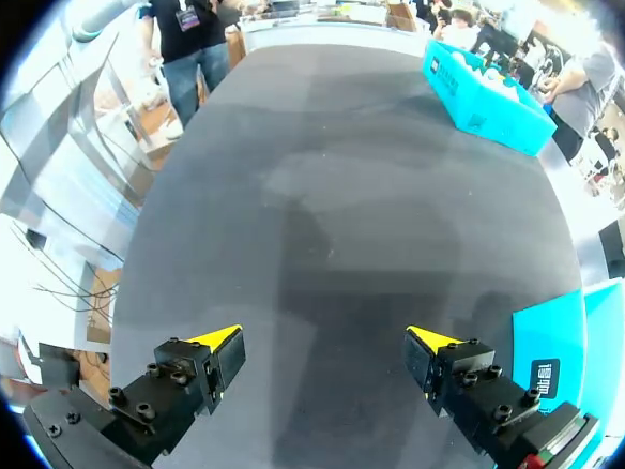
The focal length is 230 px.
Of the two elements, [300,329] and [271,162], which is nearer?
[300,329]

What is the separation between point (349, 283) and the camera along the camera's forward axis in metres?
0.269

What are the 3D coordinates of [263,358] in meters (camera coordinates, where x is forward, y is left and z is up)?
(0.232, 0.059, -0.144)

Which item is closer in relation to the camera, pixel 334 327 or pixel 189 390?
pixel 189 390

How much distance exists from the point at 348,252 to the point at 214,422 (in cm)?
29.2

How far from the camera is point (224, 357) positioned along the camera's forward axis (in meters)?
0.086

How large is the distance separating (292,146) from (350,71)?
391 millimetres

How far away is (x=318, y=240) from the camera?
11.65 inches

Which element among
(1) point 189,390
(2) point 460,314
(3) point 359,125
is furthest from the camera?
(3) point 359,125

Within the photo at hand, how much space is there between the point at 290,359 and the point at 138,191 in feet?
4.995

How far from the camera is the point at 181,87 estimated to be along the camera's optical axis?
0.866 meters

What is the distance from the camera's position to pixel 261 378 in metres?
0.221

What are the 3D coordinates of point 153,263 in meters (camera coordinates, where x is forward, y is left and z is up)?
(0.292, 0.254, -0.042)

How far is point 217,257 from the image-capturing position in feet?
0.956

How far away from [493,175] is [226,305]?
1.767ft

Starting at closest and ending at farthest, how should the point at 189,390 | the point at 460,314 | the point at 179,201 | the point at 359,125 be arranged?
the point at 189,390 < the point at 460,314 < the point at 179,201 < the point at 359,125

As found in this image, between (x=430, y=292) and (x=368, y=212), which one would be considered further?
(x=368, y=212)

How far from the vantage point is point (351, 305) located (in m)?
0.256

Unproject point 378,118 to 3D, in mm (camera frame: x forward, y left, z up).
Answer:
(414, -134, 246)

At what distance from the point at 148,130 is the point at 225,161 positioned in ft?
7.314

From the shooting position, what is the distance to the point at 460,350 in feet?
0.205

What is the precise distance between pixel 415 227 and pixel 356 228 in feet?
0.286

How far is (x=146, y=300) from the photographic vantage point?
0.871 ft
